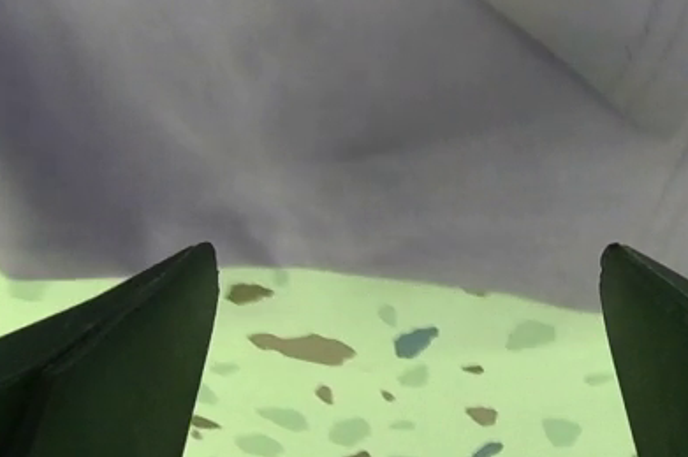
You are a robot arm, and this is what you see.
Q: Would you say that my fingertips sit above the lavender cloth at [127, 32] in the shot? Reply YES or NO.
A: NO.
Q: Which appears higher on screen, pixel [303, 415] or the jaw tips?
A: In the picture, the jaw tips appear higher than pixel [303, 415].
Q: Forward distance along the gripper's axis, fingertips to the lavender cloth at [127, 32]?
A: Around 44 millimetres to go.
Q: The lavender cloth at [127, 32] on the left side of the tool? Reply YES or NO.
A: YES
